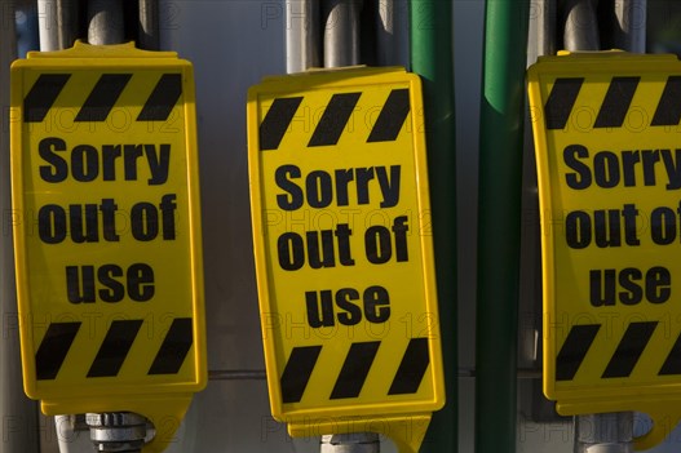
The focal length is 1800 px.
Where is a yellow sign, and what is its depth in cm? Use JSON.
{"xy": [109, 234], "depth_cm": 112.5}
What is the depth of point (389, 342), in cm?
112.5
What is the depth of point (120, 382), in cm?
113.5
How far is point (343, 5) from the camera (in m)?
1.161
